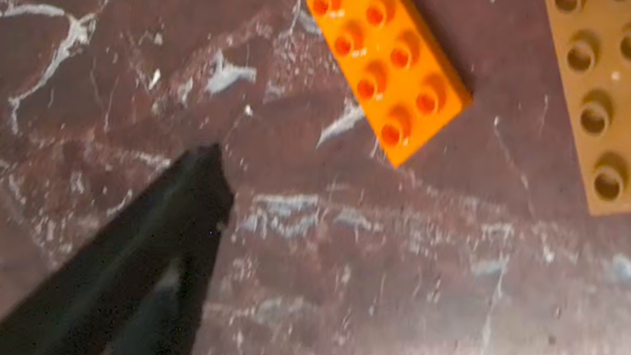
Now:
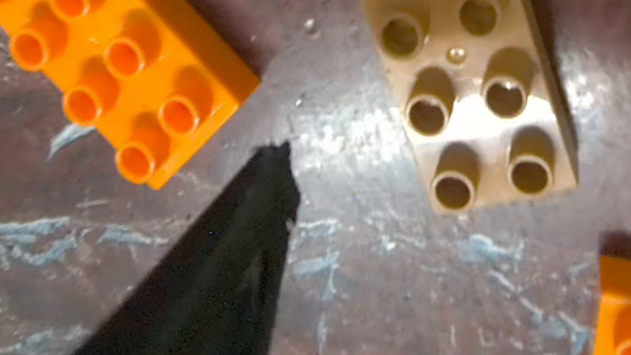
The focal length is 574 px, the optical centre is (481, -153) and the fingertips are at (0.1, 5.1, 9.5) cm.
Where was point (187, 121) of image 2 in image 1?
[430, 107]
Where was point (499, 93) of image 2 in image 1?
out of view
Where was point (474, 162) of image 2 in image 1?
[623, 165]
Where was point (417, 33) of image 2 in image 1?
[591, 58]
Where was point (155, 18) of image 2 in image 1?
[419, 37]
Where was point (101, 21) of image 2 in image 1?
[388, 32]
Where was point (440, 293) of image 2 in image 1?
[585, 312]
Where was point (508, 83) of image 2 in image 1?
out of view
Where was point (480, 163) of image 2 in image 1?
[628, 167]
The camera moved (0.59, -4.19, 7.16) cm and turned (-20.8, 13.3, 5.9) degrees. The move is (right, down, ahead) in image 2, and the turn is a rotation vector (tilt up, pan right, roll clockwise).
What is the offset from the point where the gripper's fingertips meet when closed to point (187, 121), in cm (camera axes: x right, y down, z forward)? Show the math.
In image 1: (430, 107)
Lens distortion: small
Without the rotation = (430, 107) rotated by (20.8, -13.3, -5.9) degrees = (316, -102)
Disparity in y = -102 - 121 = -223 px
Pixels from centre = -102 - (-153) = 51 px
Depth = (focal length * move down - pixels from centre * move ahead) / disparity = (574 * (-4.19) - 51 * 7.16) / (-223) = (-2405.06 - 365.16) / (-223) = -2770.22 / (-223) = 12.4 cm
Right of the camera: about -6.3 cm
Down from the camera: about 5.6 cm
From the fingertips = (right, down, depth) - fingertips = (-6.3, 5.6, 12.4) - (0.1, 5.1, 9.5) = (-6.4, 0.5, 2.9) cm
Is that point where the fingertips would close? no
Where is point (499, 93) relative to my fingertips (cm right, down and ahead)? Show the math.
In image 1: out of view, so can't triangulate
Depth by eye: about 11.5 cm
Right of the camera: about 0.4 cm
Down from the camera: about 4.6 cm
From the fingertips = (right, down, depth) - fingertips = (0.4, 4.6, 11.5) - (0.1, 5.1, 9.5) = (0.3, -0.5, 2.0) cm
Is that point where the fingertips would close? no
